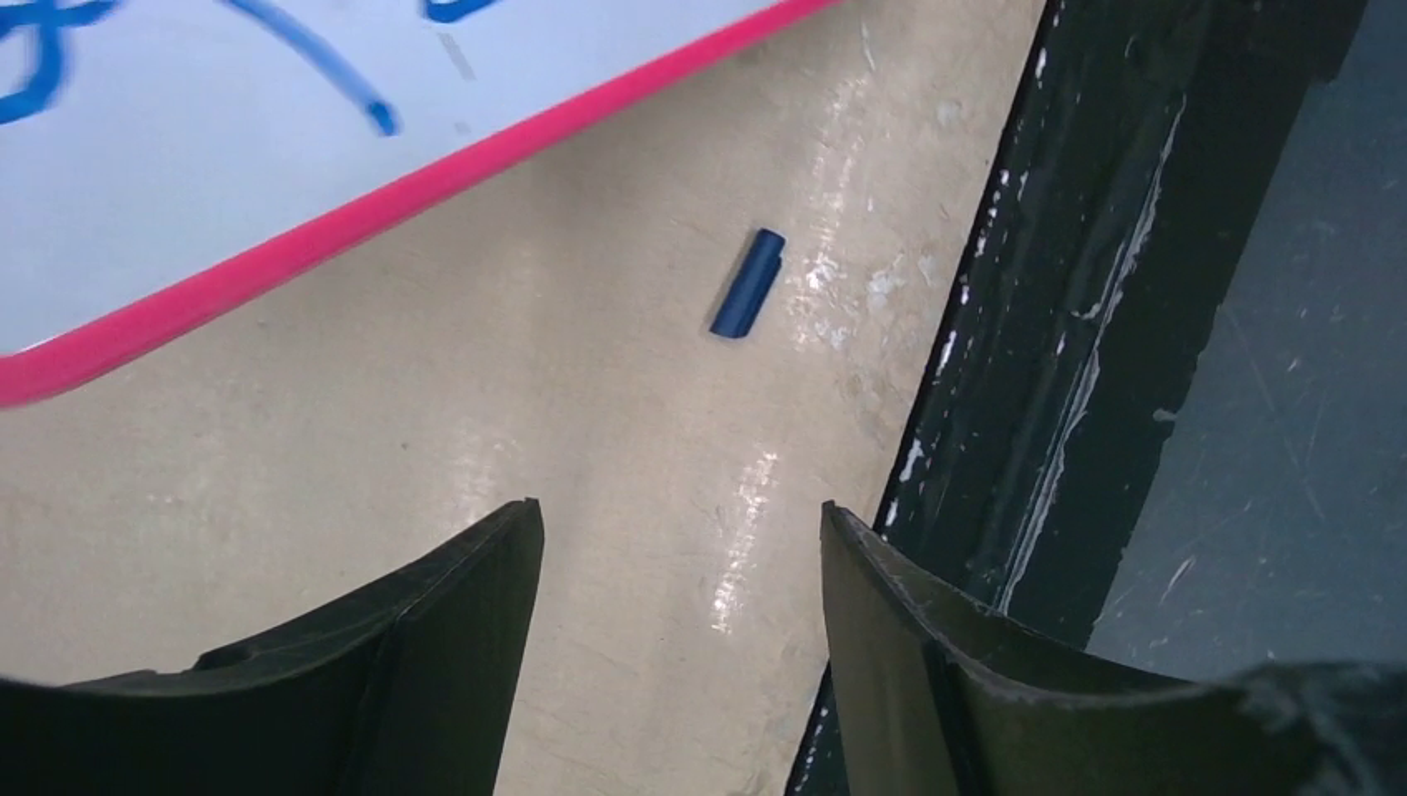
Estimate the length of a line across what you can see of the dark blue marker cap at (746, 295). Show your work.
True size ≈ 4.1 cm
Edge pixels: (726, 337), (776, 234)
Apparent size = √((776 − 726)² + (337 − 234)²) = 114 px
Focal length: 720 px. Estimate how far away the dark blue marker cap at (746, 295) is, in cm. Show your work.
Distance from the camera = focal length × true size / apparent size = 720 × 4.1 / 114 = 25.9 cm
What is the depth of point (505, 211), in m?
0.246
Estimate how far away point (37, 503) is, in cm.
23.8
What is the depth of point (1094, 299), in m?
0.285
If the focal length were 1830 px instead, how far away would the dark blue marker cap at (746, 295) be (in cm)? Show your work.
Distance from the camera = focal length × true size / apparent size = 1830 × 4.1 / 114 = 65.8 cm
